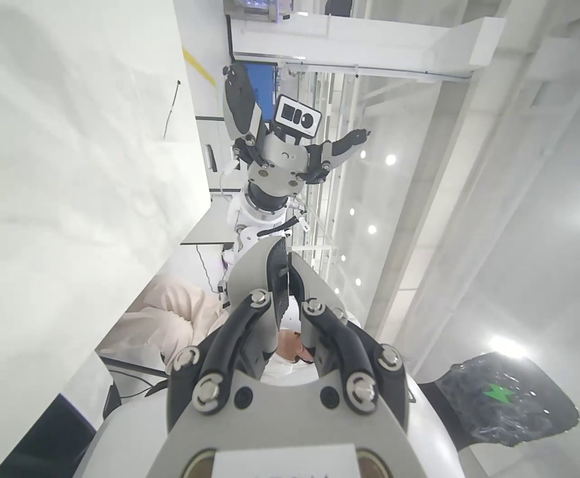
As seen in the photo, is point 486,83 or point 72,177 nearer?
point 72,177

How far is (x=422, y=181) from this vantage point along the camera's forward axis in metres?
2.850

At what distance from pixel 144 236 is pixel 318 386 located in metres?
0.351

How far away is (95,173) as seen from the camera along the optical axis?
0.762 feet

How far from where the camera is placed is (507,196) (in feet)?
6.654

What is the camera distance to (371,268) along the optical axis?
400.7 centimetres

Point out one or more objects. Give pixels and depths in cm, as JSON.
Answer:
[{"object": "table", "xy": [171, 108], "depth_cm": 42.8}]

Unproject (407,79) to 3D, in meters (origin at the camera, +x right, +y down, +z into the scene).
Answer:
(1.737, -2.441, 2.845)

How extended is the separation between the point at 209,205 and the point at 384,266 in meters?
3.695

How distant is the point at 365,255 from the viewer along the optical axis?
163.19 inches

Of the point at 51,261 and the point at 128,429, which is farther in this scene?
the point at 128,429

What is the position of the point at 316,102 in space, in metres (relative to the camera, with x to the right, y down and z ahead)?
(0.630, -2.928, 3.986)

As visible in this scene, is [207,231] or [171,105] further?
[207,231]

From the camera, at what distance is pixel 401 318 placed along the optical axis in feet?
11.942

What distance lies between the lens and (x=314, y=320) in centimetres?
8.1

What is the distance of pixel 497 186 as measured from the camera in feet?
6.977

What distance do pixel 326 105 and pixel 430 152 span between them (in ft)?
6.973

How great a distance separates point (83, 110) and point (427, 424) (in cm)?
66.3
